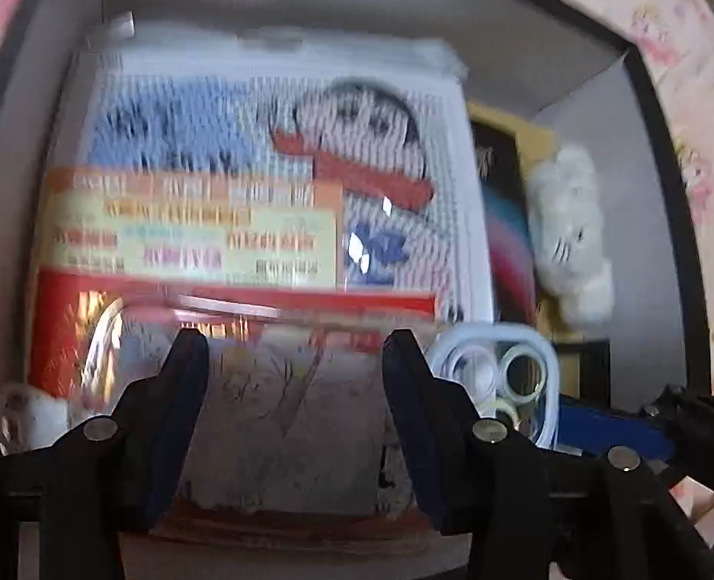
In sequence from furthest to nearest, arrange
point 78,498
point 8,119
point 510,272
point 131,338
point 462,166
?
point 510,272
point 462,166
point 131,338
point 8,119
point 78,498

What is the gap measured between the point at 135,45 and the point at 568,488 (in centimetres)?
20.1

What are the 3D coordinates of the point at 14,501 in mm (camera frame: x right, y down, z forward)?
(-57, 40, 59)

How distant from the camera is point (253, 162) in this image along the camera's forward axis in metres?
0.157

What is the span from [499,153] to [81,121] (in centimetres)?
19.2

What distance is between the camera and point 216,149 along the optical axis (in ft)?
0.506

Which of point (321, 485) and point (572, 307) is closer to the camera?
point (321, 485)

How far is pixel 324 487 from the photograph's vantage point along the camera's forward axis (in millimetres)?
138

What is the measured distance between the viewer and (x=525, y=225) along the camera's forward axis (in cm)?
22.3

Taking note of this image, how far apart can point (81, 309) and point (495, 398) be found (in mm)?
139

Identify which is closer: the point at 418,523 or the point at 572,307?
the point at 418,523

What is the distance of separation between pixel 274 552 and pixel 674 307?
217mm

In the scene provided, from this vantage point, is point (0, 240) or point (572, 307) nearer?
point (0, 240)

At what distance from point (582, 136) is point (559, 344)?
0.429 feet

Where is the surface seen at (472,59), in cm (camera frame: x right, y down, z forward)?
(6.8, -12.5, 23.4)

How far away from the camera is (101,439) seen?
2.81 inches

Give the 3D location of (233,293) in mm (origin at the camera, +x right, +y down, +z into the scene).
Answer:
(-39, 2, 146)

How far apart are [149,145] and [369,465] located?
132 millimetres

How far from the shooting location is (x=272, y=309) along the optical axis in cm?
14.8

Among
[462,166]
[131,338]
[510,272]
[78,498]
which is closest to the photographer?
[78,498]

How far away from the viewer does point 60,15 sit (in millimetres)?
108

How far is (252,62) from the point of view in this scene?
16.4cm

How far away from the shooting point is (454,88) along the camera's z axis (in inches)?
7.48
